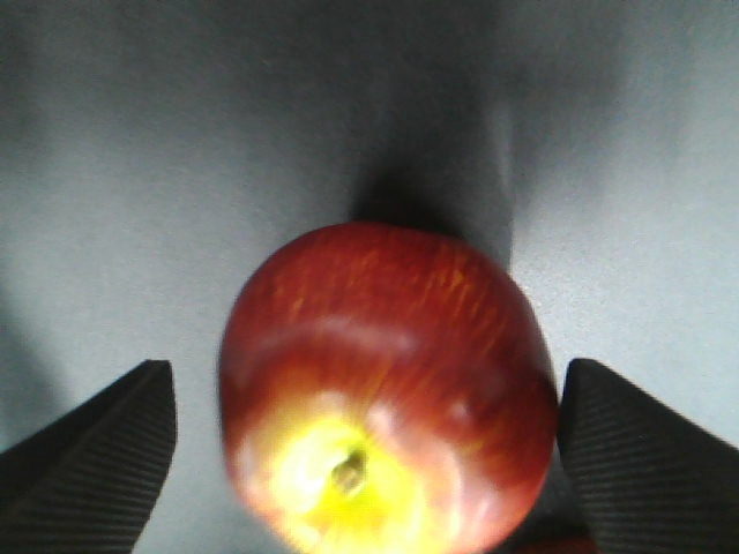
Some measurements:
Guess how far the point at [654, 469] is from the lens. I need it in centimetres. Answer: 8.5 cm
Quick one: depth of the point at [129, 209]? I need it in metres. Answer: 0.175 m
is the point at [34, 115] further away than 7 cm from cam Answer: Yes
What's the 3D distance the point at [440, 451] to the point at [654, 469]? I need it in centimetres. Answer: 3.3 cm
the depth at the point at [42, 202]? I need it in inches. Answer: 6.9 in
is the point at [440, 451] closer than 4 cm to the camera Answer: No
